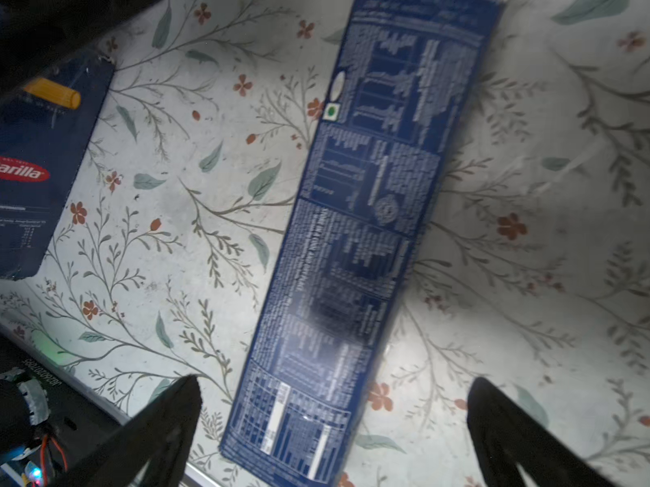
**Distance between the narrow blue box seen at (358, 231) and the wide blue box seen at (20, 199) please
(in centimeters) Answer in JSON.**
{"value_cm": 26}

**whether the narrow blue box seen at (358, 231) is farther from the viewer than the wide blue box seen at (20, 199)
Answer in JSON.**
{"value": false}

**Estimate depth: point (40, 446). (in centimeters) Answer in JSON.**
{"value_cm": 24}

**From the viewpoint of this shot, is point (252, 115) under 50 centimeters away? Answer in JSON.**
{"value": true}

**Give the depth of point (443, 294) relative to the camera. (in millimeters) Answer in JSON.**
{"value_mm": 160}

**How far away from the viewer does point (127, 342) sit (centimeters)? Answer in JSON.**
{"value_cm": 23}

